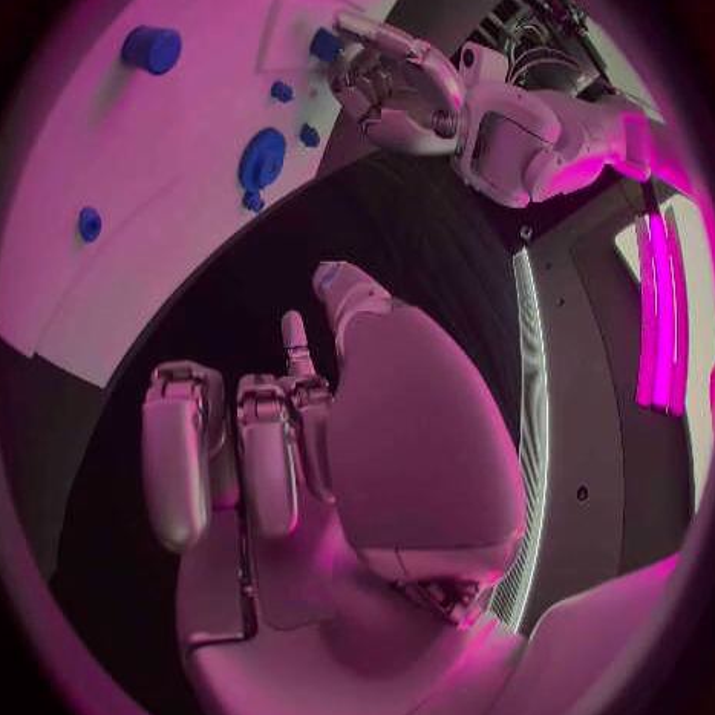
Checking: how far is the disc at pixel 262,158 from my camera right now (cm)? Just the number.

16.0

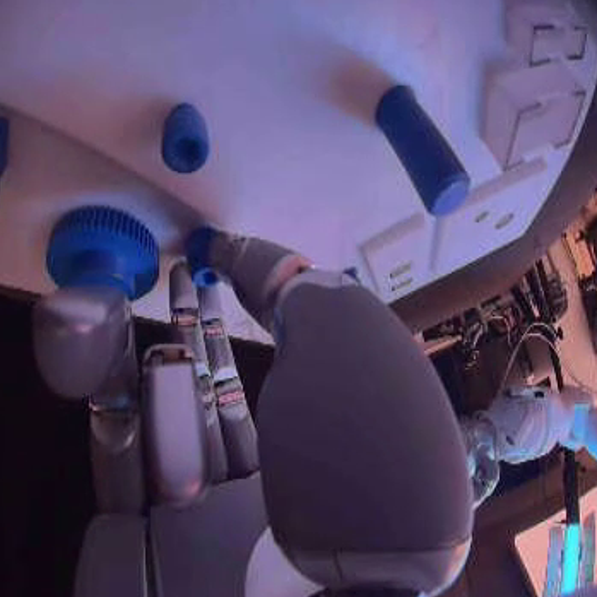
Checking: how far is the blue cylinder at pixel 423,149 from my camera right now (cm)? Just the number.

6.0

